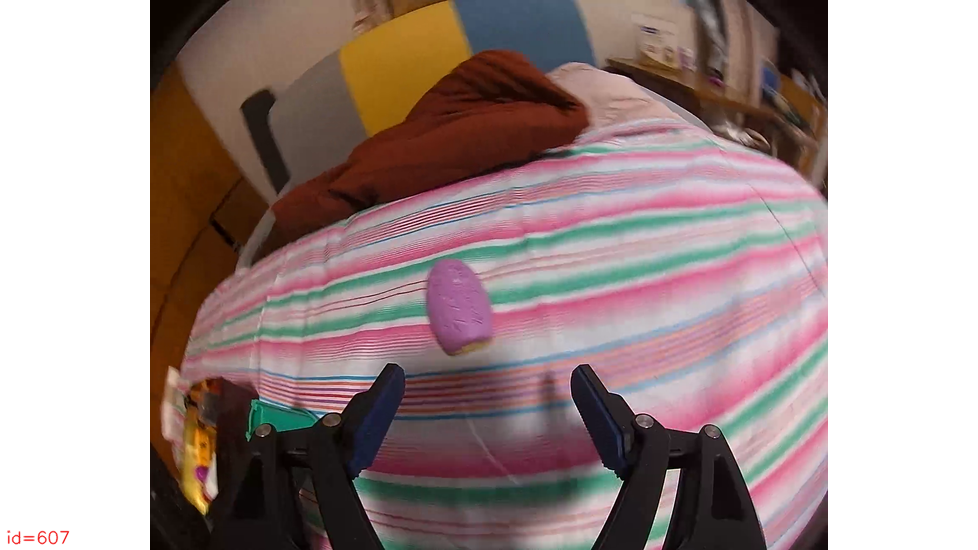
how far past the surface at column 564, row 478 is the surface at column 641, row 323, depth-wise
Something like 3.8 cm.

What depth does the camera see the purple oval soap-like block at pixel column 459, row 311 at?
It's roughly 16.2 cm from the lens.

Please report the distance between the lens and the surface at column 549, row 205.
22.4 cm or so.

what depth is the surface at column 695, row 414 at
Approximately 10.8 cm.

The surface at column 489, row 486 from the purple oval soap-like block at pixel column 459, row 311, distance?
Approximately 10.9 cm.

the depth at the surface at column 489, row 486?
I'd say 11.8 cm.

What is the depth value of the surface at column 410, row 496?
That's 12.0 cm.

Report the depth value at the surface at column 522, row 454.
Depth: 12.6 cm.

